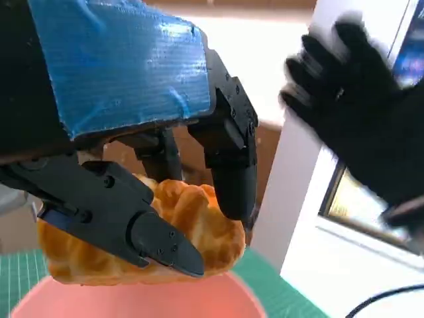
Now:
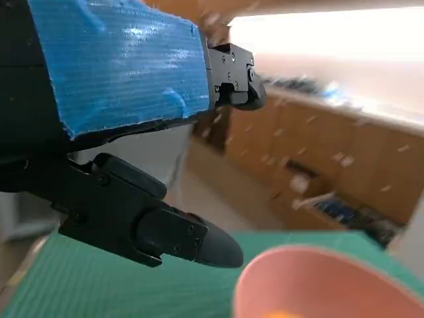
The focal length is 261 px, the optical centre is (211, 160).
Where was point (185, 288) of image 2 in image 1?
out of view
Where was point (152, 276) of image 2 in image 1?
out of view
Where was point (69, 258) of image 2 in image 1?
out of view
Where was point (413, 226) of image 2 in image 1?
[266, 207]
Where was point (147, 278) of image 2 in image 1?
out of view
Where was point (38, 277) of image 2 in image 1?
out of view
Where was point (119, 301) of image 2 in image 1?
out of view
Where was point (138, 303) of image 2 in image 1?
out of view
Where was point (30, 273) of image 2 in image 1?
out of view
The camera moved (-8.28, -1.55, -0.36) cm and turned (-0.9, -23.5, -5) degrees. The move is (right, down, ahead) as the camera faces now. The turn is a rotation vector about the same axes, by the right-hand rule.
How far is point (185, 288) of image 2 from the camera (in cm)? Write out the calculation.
Match in image 1: out of view, so can't triangulate
Depth ≈ 33.6 cm
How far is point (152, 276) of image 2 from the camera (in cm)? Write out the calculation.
Match in image 1: out of view, so can't triangulate
Depth ≈ 34.6 cm
